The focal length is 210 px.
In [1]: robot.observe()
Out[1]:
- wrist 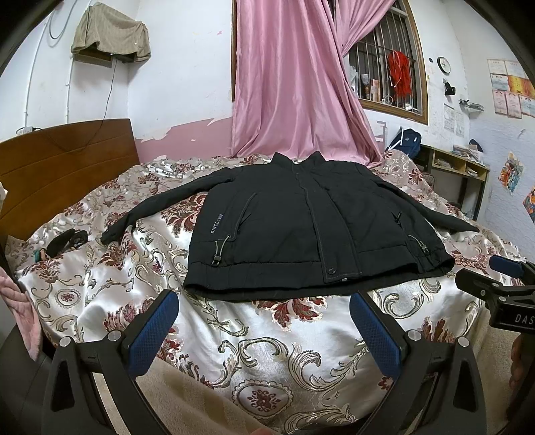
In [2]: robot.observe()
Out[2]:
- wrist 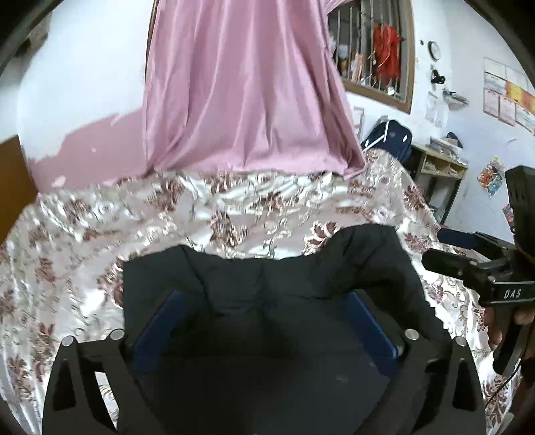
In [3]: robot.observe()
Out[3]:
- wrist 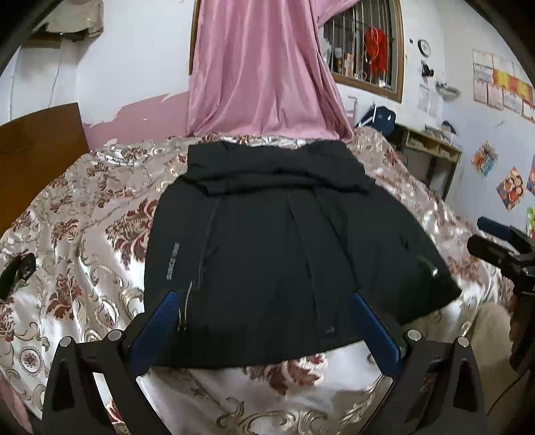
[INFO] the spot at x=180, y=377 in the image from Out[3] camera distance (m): 0.17
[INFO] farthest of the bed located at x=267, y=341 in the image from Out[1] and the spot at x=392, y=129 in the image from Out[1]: spot at x=392, y=129 in the image from Out[1]
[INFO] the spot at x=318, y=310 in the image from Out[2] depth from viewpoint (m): 0.24
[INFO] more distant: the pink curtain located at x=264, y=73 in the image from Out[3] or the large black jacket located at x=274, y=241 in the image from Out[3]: pink curtain
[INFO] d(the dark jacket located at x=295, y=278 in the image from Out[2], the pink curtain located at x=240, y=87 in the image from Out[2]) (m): 0.75
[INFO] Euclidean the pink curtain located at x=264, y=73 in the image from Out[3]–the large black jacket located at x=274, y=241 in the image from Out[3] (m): 1.09
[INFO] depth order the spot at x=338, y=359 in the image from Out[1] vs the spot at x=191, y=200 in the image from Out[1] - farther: spot at x=191, y=200 in the image from Out[1]
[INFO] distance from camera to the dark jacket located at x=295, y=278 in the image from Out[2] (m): 0.28
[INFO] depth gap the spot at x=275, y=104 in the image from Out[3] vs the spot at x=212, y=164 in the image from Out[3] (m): 0.63
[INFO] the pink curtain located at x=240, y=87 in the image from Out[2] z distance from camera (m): 0.66
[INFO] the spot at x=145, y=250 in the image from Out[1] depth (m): 0.33
